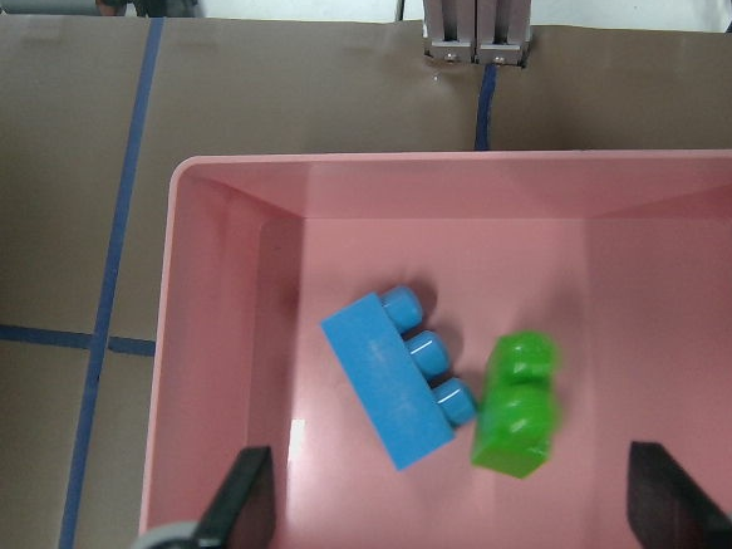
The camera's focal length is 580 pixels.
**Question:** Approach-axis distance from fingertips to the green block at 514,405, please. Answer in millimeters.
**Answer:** 137 mm

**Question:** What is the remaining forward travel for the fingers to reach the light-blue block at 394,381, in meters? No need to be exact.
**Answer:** 0.17 m

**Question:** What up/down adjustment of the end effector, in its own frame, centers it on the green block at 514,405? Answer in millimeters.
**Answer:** 39 mm down

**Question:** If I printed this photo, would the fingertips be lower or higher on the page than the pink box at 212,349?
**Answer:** Lower

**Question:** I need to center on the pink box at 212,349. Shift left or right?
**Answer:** Left

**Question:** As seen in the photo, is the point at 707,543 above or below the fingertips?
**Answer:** Below

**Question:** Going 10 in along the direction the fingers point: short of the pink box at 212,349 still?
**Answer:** No

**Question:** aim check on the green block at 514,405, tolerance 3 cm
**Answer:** No

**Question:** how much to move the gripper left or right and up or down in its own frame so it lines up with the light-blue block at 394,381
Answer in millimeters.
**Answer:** 18 mm to the left, then 38 mm down

